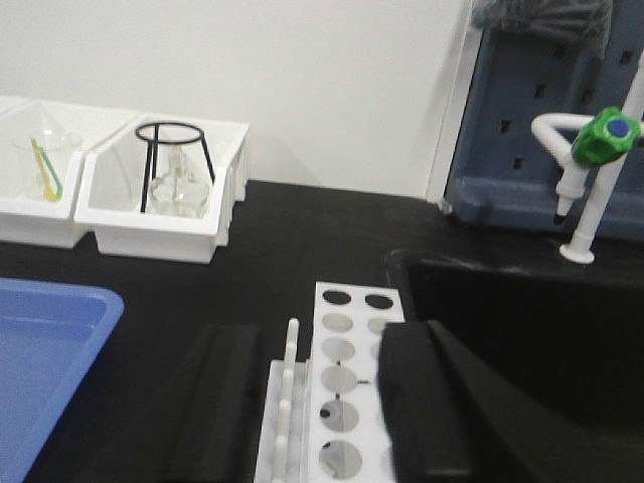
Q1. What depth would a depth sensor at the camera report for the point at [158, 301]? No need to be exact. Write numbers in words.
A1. fifty-two centimetres

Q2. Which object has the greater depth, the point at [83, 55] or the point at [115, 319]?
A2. the point at [83, 55]

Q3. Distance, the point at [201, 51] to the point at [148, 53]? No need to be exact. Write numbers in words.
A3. eight centimetres

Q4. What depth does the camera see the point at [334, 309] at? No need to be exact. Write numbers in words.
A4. thirty-eight centimetres

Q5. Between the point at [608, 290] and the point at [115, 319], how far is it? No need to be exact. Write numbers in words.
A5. fifty-eight centimetres

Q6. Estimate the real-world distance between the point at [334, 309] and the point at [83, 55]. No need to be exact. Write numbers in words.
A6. sixty centimetres

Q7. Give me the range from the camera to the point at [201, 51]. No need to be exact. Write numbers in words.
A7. seventy-three centimetres

